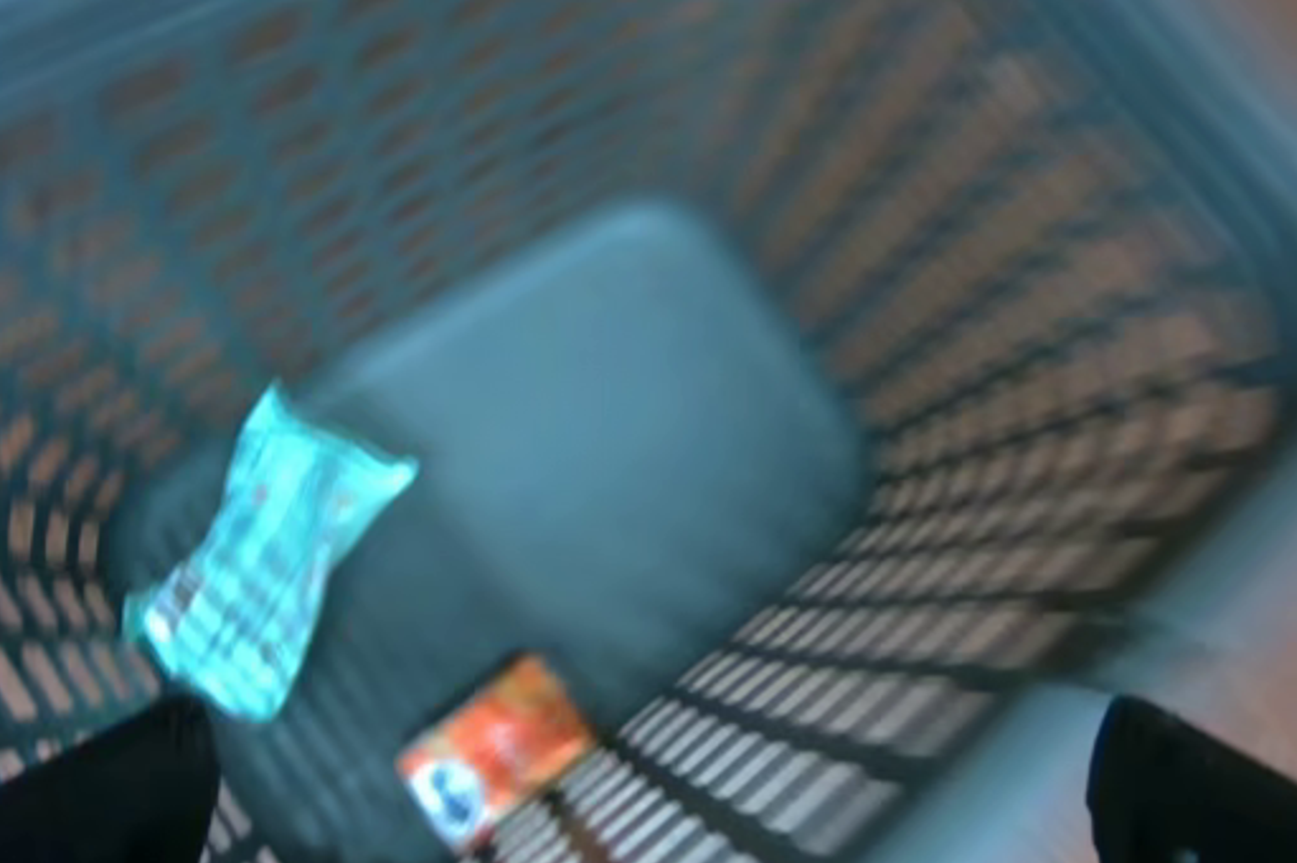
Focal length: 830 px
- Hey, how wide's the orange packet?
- 5.1 cm
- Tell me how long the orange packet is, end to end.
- 8.1 cm
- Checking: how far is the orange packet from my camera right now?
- 37.7 cm
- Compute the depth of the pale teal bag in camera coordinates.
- 35.8 cm
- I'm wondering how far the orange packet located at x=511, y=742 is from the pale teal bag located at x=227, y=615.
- 13.7 cm
